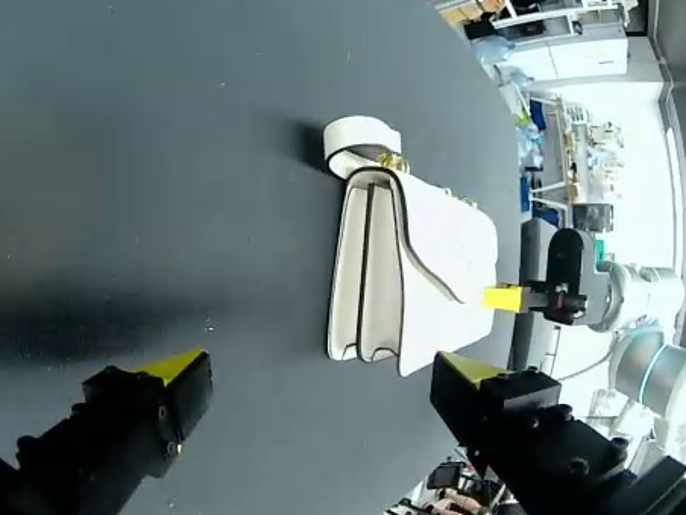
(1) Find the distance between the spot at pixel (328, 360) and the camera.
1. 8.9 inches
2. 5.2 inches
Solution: 1
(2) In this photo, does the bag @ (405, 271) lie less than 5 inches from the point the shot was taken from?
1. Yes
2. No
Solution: 2
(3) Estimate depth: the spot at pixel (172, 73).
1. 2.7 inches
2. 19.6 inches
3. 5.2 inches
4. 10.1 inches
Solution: 3
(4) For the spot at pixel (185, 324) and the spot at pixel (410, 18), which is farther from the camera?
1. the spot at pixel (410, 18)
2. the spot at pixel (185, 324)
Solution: 1
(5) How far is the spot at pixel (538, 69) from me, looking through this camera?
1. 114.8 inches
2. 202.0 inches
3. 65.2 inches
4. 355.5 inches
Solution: 1
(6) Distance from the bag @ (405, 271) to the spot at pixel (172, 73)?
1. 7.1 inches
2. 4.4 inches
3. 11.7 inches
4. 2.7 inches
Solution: 1
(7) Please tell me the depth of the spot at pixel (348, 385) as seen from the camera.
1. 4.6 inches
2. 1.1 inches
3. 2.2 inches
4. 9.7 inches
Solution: 4
